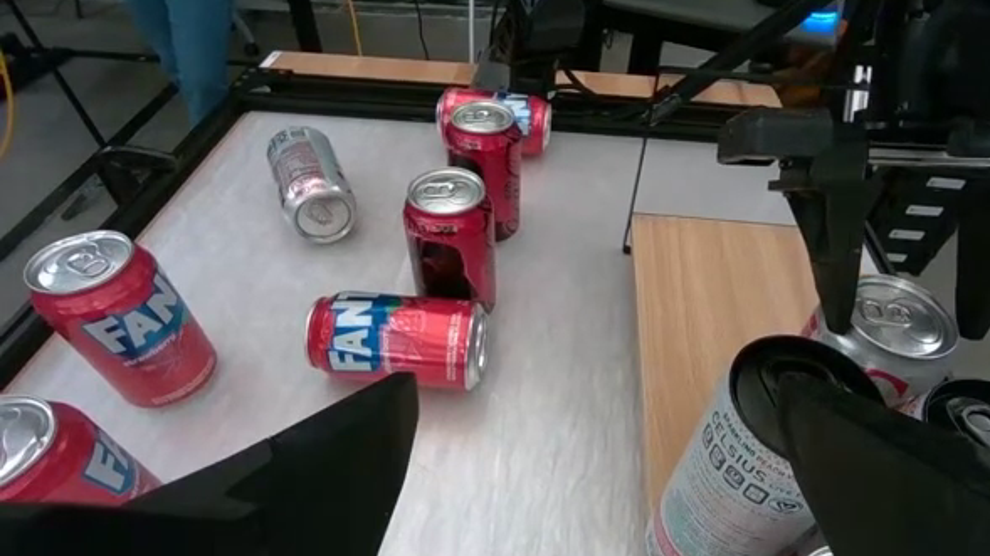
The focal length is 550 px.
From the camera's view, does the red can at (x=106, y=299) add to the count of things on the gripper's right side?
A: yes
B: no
B: no
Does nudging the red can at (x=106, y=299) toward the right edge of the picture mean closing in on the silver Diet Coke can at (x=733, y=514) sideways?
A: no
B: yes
B: yes
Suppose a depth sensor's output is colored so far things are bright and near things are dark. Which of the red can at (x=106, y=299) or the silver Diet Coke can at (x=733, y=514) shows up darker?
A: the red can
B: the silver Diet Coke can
B: the silver Diet Coke can
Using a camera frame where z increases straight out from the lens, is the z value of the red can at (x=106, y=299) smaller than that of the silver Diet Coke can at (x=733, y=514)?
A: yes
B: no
B: no
